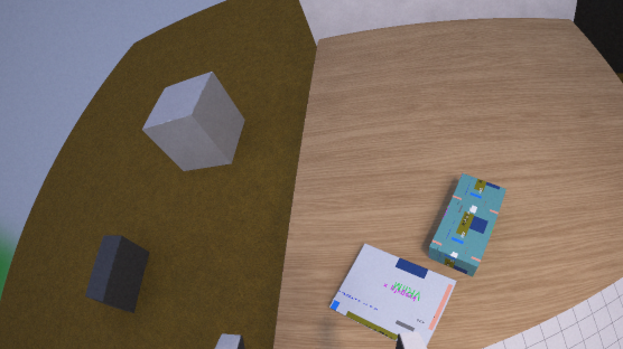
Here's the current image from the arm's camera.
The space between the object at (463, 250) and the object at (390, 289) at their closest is 19 millimetres.
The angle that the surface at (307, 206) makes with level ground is 0°.
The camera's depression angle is 50°.
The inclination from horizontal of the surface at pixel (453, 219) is 0°.
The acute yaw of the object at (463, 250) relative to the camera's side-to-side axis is 55°.
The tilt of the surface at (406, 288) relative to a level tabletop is 0°.
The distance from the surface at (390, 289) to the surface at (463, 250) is 102 millimetres.
